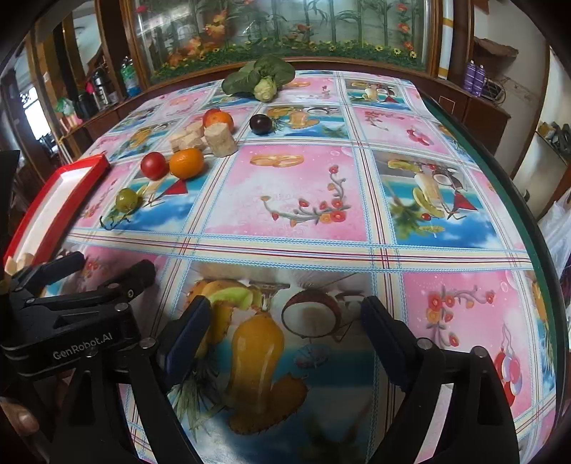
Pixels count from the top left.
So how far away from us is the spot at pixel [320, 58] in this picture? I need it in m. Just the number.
0.852
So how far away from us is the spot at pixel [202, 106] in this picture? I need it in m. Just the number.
0.366
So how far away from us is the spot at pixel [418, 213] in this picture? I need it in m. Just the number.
0.155
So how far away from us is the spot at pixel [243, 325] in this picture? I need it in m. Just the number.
0.116
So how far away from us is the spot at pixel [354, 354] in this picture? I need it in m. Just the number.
0.101
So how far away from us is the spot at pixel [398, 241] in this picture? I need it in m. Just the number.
0.141
